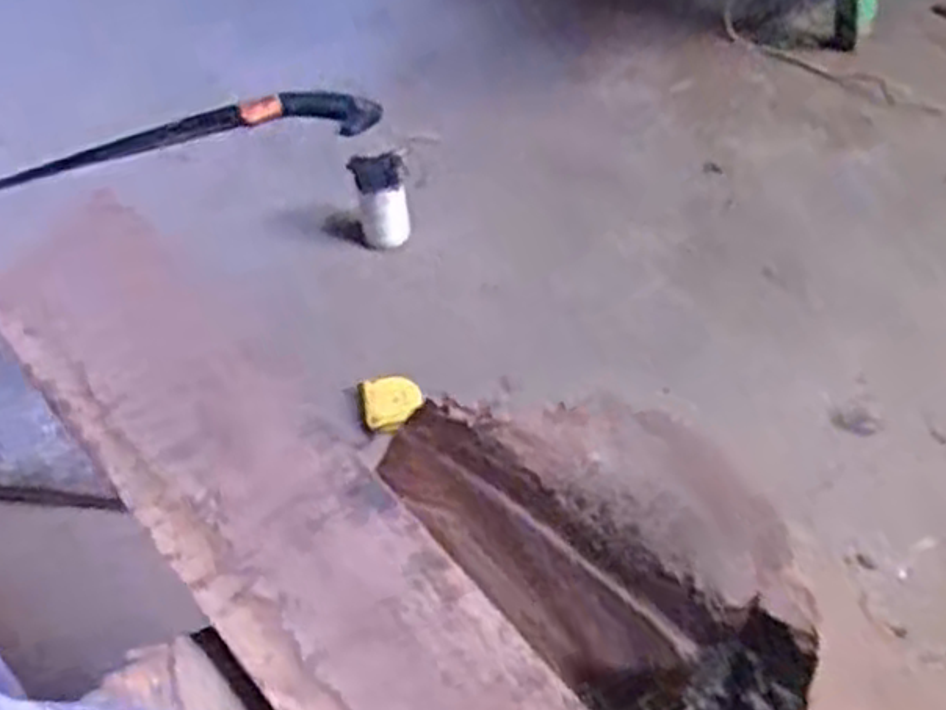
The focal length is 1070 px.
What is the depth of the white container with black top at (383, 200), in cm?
121.9
